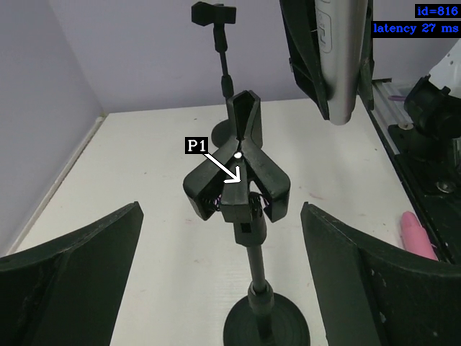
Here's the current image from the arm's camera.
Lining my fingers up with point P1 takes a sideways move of 0.9 cm right.
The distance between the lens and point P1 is 13.6 cm.
